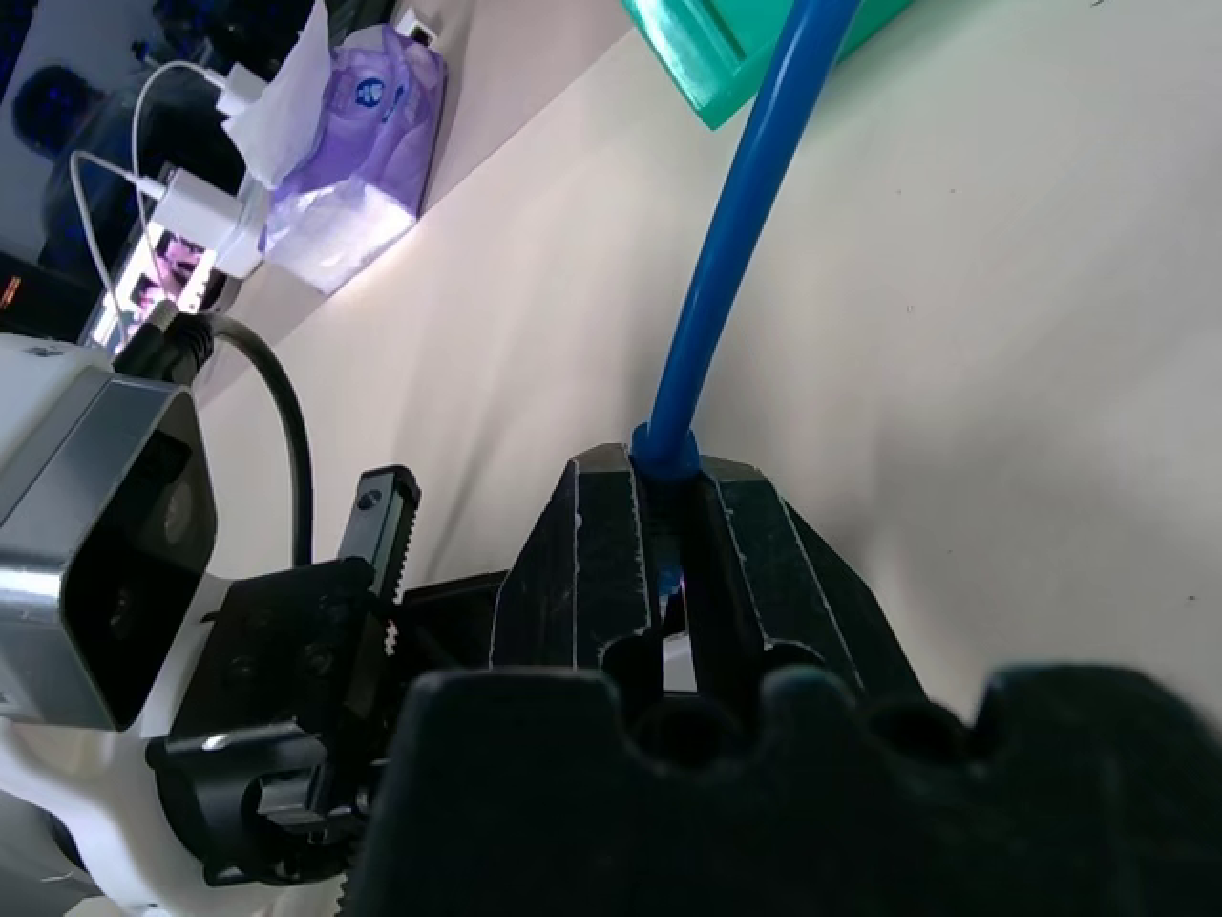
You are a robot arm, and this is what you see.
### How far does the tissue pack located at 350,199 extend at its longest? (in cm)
around 14cm

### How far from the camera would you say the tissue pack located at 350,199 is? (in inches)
Its depth is about 14in.

